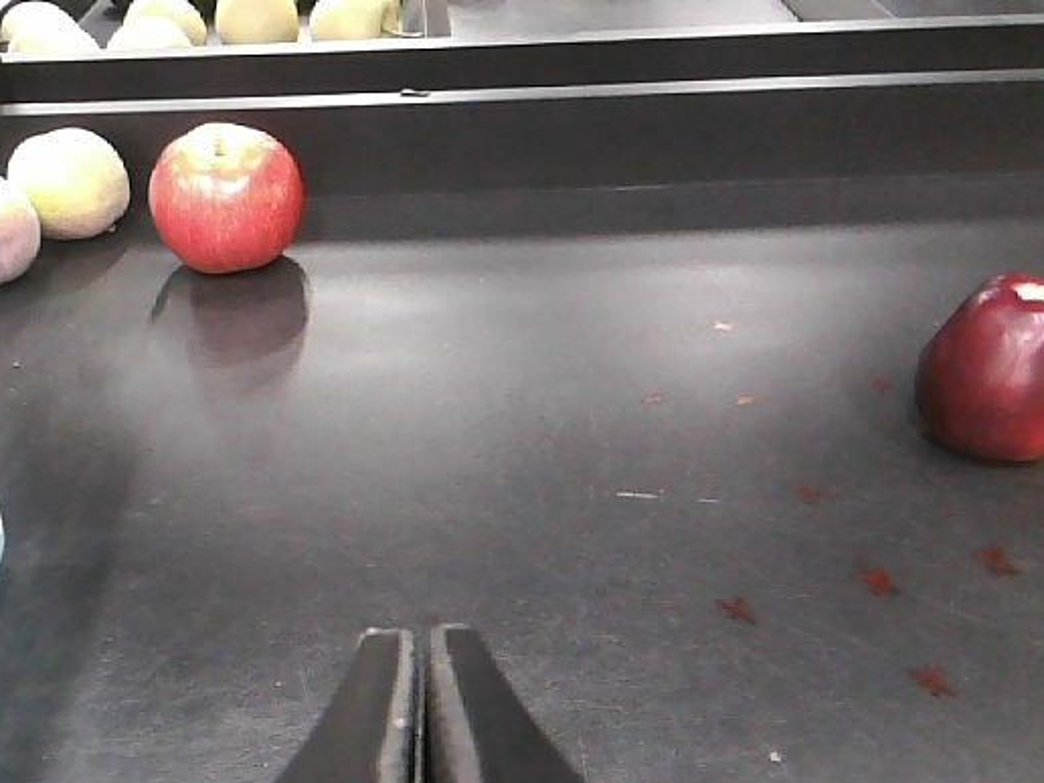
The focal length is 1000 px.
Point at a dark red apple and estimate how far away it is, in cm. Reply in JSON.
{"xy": [996, 369], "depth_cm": 46.3}
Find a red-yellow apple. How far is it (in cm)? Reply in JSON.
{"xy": [227, 197], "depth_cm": 64.6}
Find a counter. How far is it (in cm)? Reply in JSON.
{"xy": [476, 466], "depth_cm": 51.5}
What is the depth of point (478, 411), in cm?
55.4
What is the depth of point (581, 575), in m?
0.447
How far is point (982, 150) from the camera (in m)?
0.763
